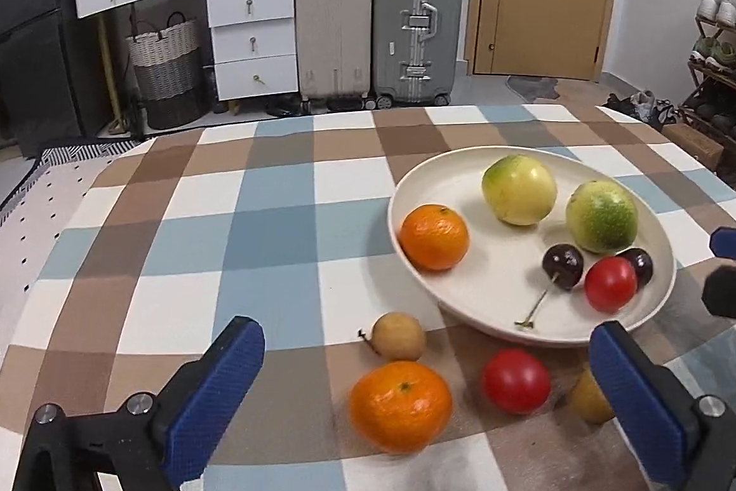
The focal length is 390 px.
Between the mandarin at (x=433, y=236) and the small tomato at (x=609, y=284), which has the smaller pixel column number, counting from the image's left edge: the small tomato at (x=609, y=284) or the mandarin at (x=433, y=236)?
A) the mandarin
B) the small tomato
A
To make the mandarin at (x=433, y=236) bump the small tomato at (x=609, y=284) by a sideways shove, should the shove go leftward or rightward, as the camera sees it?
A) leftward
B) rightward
B
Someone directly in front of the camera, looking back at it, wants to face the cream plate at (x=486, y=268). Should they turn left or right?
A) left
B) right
A
